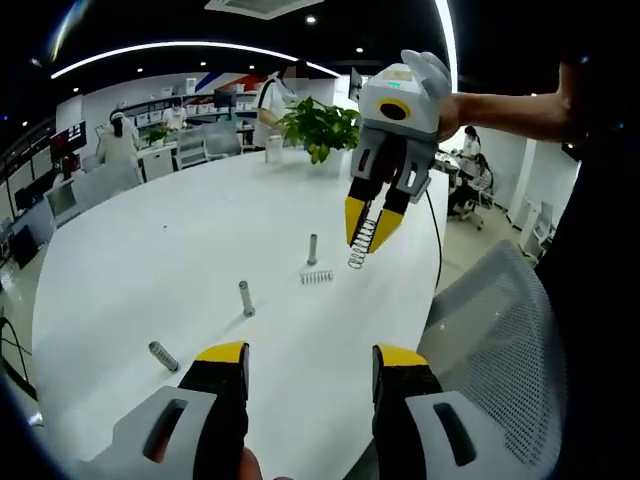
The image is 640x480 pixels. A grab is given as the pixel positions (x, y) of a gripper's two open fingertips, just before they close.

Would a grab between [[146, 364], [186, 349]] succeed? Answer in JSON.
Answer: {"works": true}

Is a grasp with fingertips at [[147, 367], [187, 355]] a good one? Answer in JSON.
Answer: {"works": true}

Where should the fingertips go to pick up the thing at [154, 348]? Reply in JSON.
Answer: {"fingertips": [[156, 365], [173, 350]]}

